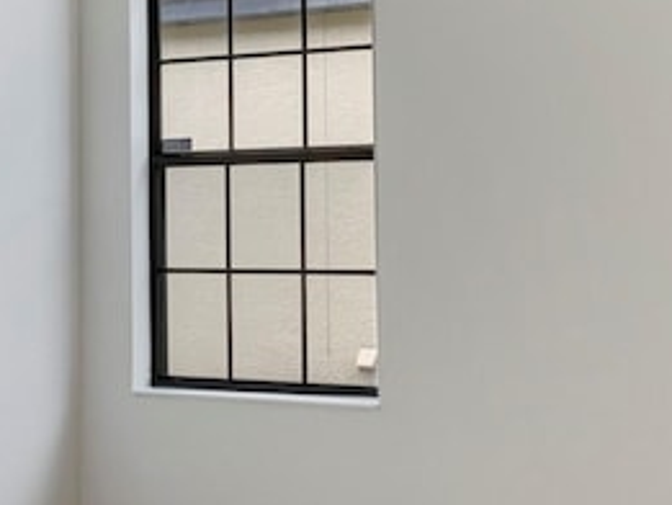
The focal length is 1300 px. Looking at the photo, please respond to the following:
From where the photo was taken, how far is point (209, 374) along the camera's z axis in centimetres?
428

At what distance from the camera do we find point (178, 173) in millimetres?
4320

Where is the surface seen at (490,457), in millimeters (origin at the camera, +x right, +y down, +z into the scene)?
(435, 578, 3774)

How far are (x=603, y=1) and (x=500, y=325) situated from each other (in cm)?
95

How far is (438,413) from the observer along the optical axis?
12.6ft

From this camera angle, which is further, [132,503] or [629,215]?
[132,503]

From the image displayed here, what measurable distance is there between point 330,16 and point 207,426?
1349mm

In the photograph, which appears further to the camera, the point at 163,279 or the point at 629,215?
the point at 163,279

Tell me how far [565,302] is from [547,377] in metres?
0.22

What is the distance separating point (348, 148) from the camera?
4.01 metres

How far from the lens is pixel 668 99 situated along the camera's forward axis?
353cm

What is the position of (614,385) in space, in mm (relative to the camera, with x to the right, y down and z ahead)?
(754, 358, 3631)

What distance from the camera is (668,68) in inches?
139

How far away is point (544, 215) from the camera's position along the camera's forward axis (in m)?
3.68

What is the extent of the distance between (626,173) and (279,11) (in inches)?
49.1

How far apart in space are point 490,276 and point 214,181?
3.35 feet

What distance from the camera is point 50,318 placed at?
419 cm

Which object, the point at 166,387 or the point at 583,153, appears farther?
the point at 166,387

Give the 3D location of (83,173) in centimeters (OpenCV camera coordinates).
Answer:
(-84, -26, 431)

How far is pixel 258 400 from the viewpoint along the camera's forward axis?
4.07 meters

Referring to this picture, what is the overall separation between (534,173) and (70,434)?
176 centimetres
